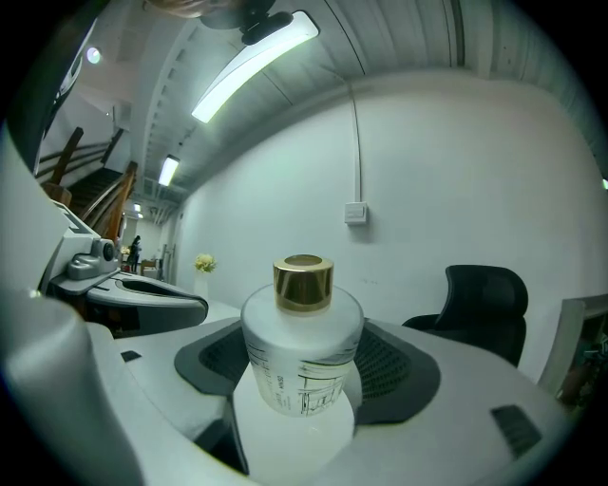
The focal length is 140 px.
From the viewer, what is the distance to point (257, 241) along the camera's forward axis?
0.92 meters

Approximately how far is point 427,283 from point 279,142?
1.32 metres

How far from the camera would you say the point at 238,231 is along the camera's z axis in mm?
1074

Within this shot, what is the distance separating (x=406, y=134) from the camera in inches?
20.79

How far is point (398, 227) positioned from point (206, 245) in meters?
1.71

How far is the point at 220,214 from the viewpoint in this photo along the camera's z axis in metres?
1.34

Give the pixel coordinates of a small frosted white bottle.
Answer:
(302, 351)

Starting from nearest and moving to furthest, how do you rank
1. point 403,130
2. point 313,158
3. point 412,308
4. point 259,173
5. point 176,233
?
1. point 412,308
2. point 403,130
3. point 313,158
4. point 259,173
5. point 176,233

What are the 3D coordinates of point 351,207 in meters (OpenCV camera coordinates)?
(0.195, -0.143, 0.569)

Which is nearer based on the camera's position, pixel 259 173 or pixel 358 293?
pixel 358 293

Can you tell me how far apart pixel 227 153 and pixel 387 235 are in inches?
87.72

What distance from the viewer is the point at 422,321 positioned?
11.48 inches

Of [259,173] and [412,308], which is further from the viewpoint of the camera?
[259,173]

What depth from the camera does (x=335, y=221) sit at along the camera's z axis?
2.101 ft

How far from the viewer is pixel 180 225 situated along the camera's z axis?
2.56 metres

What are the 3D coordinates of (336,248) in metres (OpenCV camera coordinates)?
(0.142, 0.028, 0.611)

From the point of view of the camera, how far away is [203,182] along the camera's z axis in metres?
2.03

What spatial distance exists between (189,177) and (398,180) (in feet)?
12.12
